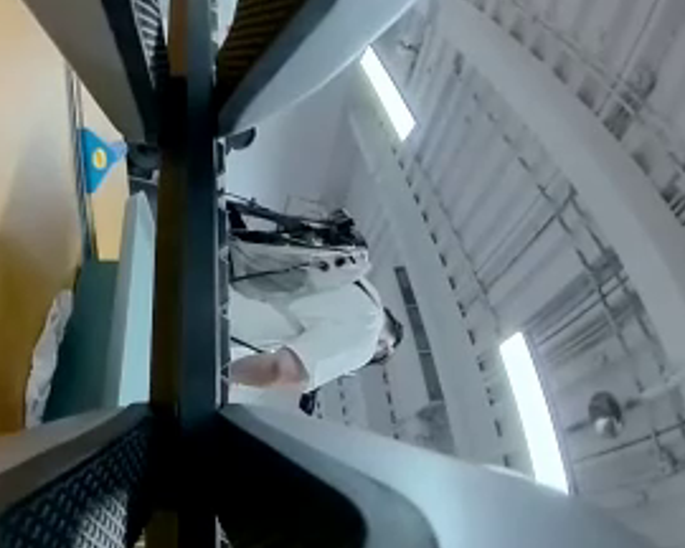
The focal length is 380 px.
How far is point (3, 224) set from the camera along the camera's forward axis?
0.855ft

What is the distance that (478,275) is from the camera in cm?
418.6

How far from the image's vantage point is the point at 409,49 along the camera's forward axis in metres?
4.204

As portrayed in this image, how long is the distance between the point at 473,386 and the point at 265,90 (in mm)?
4525

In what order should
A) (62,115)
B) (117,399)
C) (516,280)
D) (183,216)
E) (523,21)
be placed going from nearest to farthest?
(183,216) → (117,399) → (62,115) → (523,21) → (516,280)

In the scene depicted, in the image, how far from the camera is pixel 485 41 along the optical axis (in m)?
3.105

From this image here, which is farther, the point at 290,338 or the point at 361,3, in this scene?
the point at 290,338

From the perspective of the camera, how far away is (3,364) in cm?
26.6

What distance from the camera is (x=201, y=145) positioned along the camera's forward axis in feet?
0.366

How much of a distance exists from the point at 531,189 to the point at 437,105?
1519 millimetres

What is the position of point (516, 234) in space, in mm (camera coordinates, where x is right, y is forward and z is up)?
(1595, 3616, 325)

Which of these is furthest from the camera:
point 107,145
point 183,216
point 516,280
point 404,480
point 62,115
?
point 516,280

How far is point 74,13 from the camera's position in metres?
0.065

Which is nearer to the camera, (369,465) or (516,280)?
(369,465)

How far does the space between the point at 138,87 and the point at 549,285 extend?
3.703 meters

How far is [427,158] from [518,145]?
148.2cm

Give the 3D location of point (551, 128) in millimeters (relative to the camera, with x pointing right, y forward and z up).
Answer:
(1490, 2579, 935)

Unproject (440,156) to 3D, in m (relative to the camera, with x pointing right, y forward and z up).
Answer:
(1.164, 4.476, 1.317)

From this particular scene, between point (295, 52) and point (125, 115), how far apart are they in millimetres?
58

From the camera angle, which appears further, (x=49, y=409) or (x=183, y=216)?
(x=49, y=409)

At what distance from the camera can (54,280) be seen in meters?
0.371

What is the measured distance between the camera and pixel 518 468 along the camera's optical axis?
3.631m

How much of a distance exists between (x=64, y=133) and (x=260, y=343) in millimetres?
739
